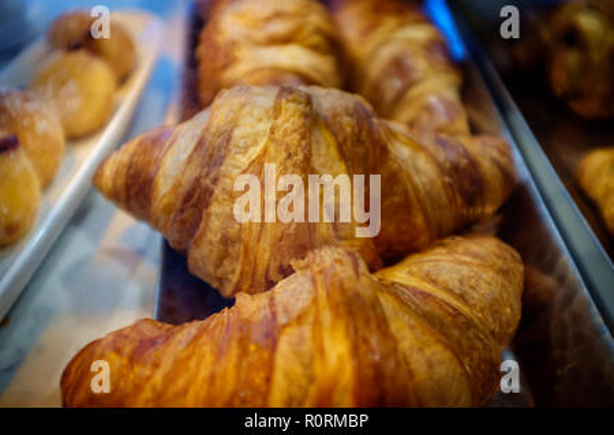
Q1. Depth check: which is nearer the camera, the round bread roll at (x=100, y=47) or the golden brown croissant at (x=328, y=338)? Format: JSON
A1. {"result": "golden brown croissant"}

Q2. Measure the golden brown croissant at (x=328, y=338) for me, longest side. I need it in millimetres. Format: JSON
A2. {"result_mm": 182}

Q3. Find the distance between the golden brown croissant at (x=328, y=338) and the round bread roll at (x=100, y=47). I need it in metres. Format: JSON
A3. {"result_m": 0.310}

